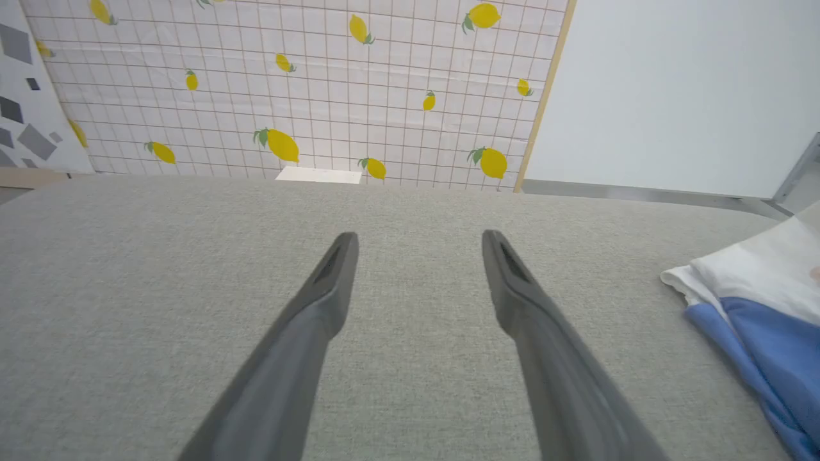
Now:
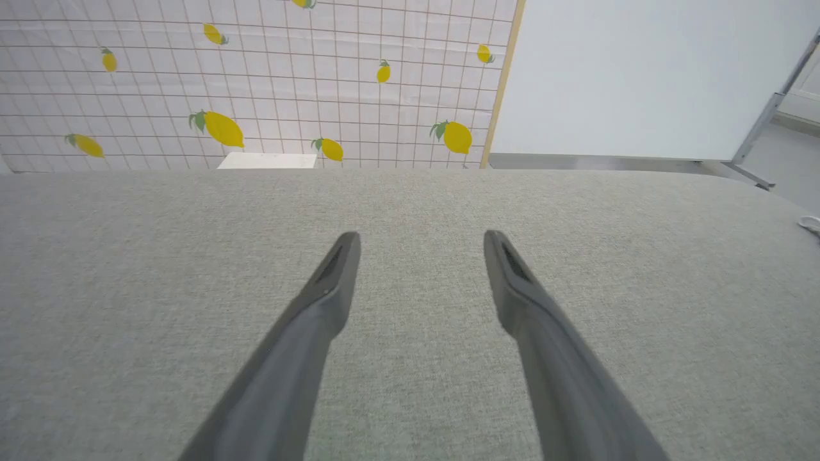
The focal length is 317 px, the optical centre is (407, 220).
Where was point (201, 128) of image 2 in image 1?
[263, 143]
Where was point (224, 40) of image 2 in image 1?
[292, 68]
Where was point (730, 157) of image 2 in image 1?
[771, 196]
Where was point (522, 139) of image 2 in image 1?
[556, 168]
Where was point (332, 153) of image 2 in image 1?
[376, 171]
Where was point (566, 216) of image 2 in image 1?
[599, 238]
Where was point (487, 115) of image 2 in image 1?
[523, 143]
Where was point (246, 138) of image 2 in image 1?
[301, 154]
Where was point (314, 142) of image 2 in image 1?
[360, 161]
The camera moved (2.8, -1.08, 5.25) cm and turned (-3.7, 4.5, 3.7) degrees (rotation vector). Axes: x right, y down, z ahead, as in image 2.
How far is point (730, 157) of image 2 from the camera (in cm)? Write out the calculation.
Match in image 1: (771, 196)
Lens distortion: too large to triangulate
Depth by eye ≈ 125.0 cm
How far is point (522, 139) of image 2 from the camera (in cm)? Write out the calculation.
Match in image 1: (556, 168)
Lens distortion: small
Corrected for the turn = (556, 168) rotated by (3.7, -4.5, -3.7) degrees = (524, 140)
Shift in x = 524 − 522 = 2 px, too small to triangulate
Depth by eye ≈ 109.8 cm
